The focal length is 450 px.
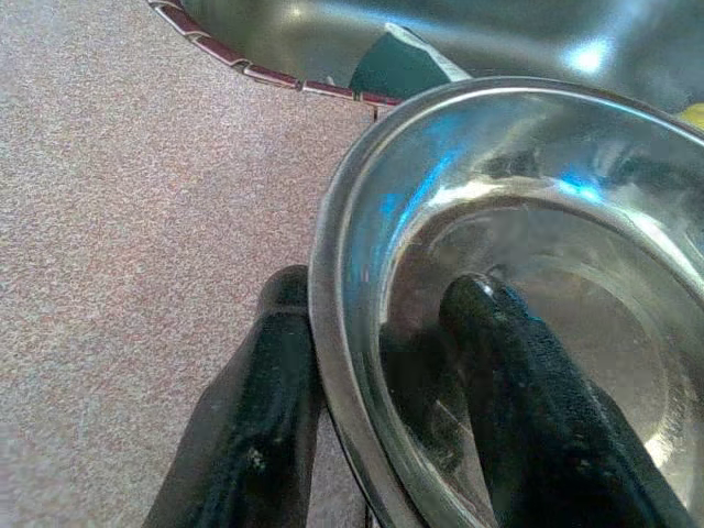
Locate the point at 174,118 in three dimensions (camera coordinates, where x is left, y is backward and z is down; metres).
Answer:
(0.057, -0.139, -0.045)

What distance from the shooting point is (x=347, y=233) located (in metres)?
0.09

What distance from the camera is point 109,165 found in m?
0.13

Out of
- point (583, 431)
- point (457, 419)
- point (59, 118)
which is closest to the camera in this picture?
point (583, 431)

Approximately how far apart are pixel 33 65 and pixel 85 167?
48mm

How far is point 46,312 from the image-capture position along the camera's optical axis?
4.02 inches

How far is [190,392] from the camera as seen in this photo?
0.323 feet

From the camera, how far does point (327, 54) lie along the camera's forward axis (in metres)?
0.41

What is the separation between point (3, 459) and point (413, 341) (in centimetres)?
8.7

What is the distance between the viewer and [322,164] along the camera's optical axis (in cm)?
13.8

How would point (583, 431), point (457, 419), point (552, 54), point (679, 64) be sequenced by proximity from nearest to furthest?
point (583, 431) → point (457, 419) → point (679, 64) → point (552, 54)

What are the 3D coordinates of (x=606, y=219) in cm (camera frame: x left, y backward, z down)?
(-8.1, -14.4, -1.4)

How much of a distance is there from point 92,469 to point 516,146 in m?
0.14

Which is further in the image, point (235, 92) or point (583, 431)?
point (235, 92)

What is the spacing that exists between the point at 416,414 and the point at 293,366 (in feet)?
0.14

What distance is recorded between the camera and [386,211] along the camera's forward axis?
11.5 cm

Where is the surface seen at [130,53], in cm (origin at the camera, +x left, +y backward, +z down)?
(7.6, -15.1, -7.1)

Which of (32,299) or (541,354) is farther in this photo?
(32,299)

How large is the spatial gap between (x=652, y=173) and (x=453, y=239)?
0.07m

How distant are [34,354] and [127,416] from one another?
0.083ft

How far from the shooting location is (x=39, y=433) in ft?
0.29

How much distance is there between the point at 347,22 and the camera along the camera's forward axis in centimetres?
41.8

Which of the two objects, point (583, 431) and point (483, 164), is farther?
point (483, 164)
